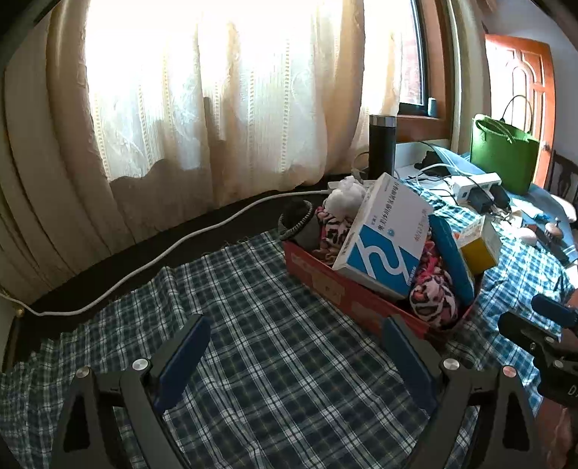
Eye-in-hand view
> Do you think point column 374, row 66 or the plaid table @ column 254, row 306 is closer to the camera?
the plaid table @ column 254, row 306
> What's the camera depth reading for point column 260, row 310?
27.3 cm
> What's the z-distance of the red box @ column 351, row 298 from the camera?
23.4 cm
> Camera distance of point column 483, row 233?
18.9 cm
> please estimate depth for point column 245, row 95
38.3 cm
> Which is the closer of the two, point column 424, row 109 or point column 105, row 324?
point column 105, row 324
